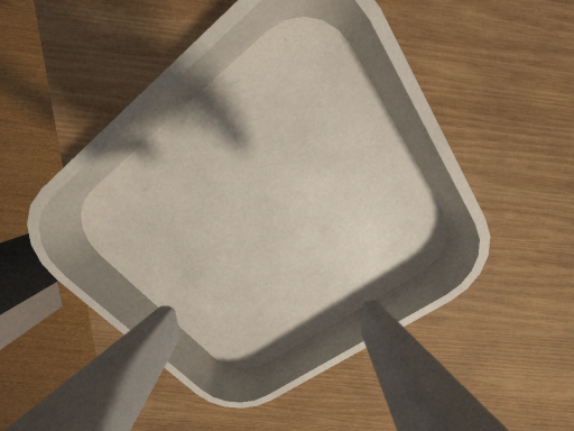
[request] what is distance of the tray seen at x=267, y=200 to the camera
A) 0.046 m B) 0.195 m C) 0.095 m D) 0.401 m
[reply] B
[request] How far off is point x=3, y=173 from whoever took this picture?
A) 2.043 m B) 1.434 m C) 1.007 m D) 0.707 m
[reply] C
[request] Tell me which of point x=428, y=337 and point x=140, y=304 sits nearer to the lens.
A) point x=140, y=304 B) point x=428, y=337
[reply] A
[request] Please tell me the depth of point x=481, y=162 as seen from the camera.
A) 0.663 m B) 0.438 m C) 0.191 m D) 0.289 m
[reply] C
